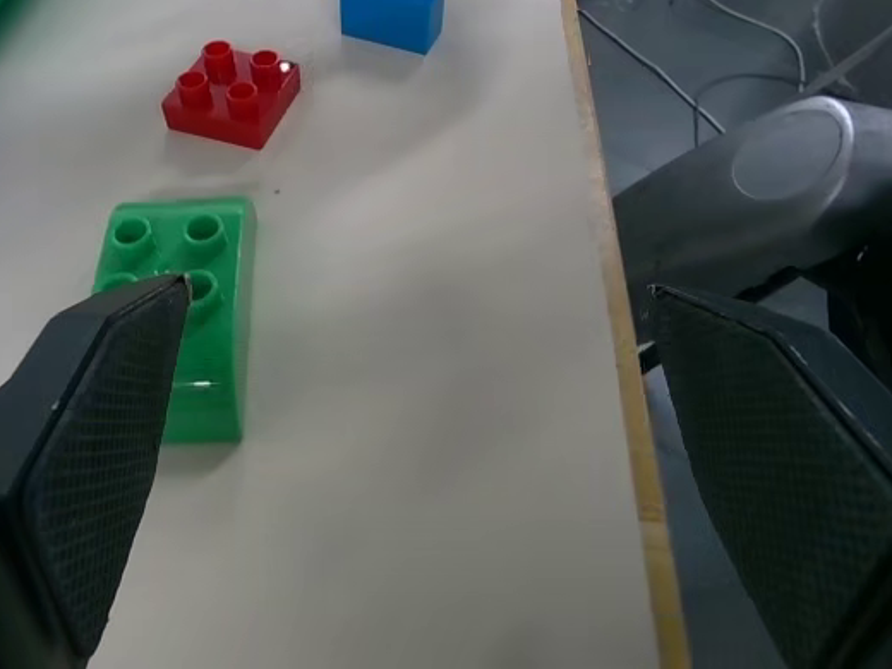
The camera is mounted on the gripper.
**Question:** Pushing the square green brick at (x=199, y=239) from its left side in the image, would it travel toward the edge or the middle of the photo?
**Answer:** the middle

**Question:** With the camera held level facing north, which way from centre lies the red block at (x=234, y=95), east or west?
**Answer:** west

